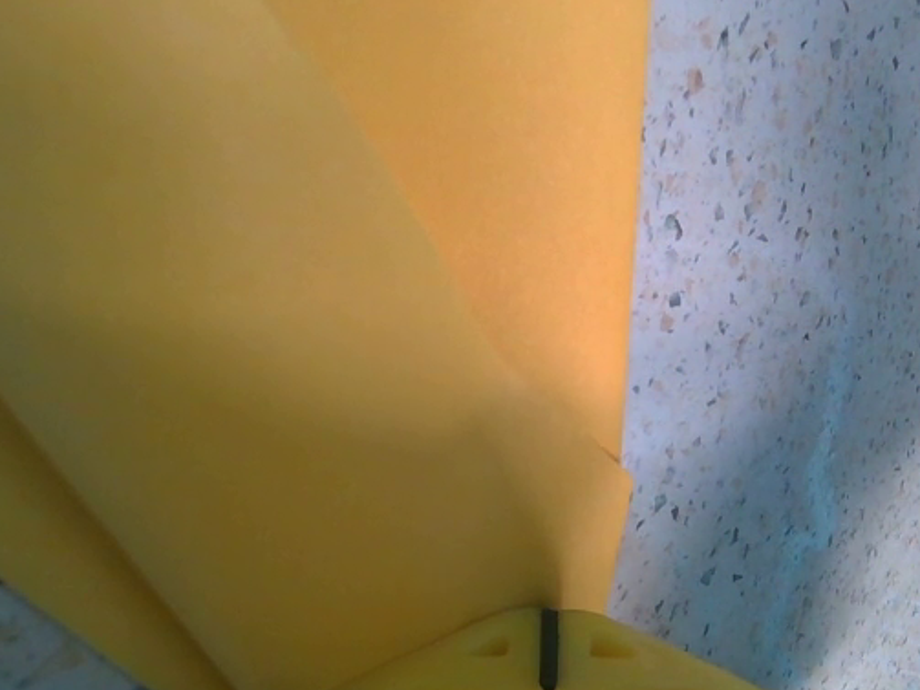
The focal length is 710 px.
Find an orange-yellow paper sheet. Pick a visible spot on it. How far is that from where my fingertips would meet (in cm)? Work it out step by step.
Where the fingertips would meet: at (550, 648), depth ≈ 9.3 cm
Orange-yellow paper sheet: at (209, 306), depth ≈ 5.6 cm
Forward = object depth − fingertip depth = 5.6 − 9.3 = -3.7 cm
Right of the fingertips ≈ -2.7 cm
Down from the fingertips ≈ -4.1 cm
Total distance = √(forward² + right² + down²) = √((-3.7)² + (-2.7)² + (-4.1)²) = 6.1 cm
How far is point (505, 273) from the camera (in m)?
0.08
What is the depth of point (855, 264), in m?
0.15
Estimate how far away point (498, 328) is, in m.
0.08
